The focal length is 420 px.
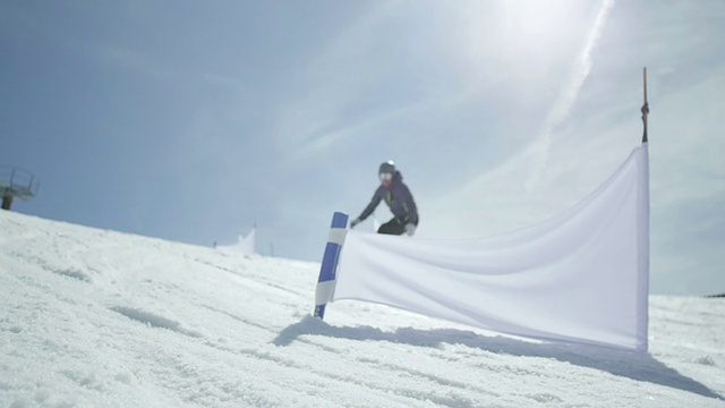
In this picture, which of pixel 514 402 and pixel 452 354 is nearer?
pixel 514 402

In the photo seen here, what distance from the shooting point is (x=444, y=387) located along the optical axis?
1911mm

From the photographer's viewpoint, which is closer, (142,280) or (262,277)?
(142,280)

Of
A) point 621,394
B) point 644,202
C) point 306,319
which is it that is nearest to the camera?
point 621,394

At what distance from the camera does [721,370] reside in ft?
10.2

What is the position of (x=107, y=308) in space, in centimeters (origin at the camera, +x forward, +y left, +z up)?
(248, 152, -62)

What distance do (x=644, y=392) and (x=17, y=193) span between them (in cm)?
3448

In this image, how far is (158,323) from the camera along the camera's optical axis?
2391mm

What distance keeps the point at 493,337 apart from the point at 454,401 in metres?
1.84

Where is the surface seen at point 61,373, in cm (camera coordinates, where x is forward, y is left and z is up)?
(149, 107, -60)

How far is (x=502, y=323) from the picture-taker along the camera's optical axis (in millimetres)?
3451

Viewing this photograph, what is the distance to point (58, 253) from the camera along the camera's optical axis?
3.67 metres

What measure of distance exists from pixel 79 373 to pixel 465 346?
7.34 ft

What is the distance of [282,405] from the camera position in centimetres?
153

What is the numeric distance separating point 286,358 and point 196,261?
3724 mm

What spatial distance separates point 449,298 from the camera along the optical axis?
3674mm

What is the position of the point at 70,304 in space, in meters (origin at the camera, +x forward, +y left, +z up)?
(2.38, 1.66, -0.57)

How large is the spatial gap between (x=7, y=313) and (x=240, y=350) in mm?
1089

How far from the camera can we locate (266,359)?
6.82 feet

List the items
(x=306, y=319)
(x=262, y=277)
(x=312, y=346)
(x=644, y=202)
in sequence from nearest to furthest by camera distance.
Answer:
(x=312, y=346) → (x=306, y=319) → (x=644, y=202) → (x=262, y=277)

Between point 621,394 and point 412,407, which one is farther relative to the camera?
point 621,394

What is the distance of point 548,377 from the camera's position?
2.27m

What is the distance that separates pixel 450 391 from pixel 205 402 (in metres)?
1.01
